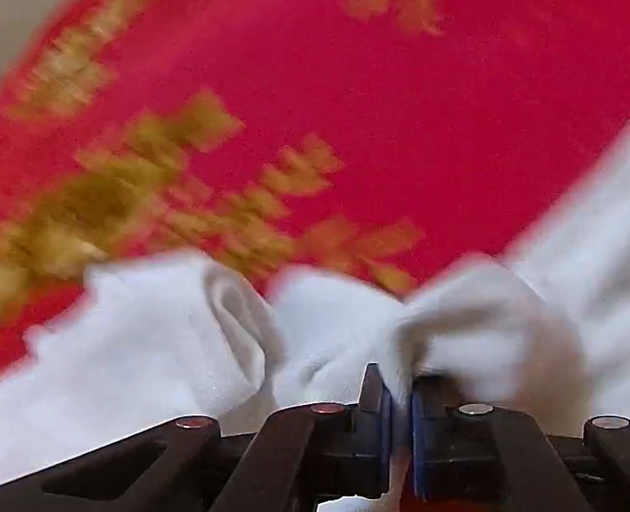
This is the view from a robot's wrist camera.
In this image, the depth of the point at x=592, y=162 is roughly 25.3 centimeters.
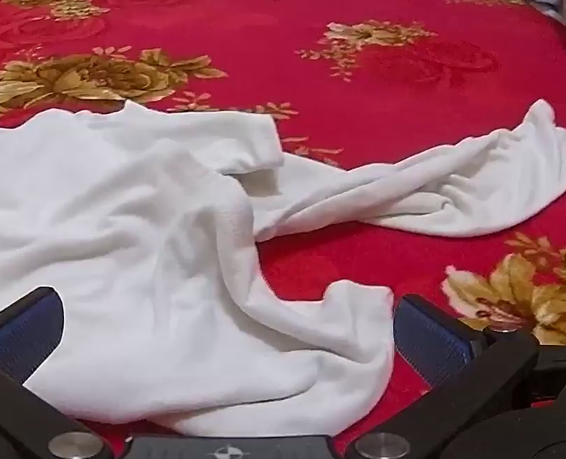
In this image, the depth of the point at x=196, y=388 is roughly 28.3 centimeters.
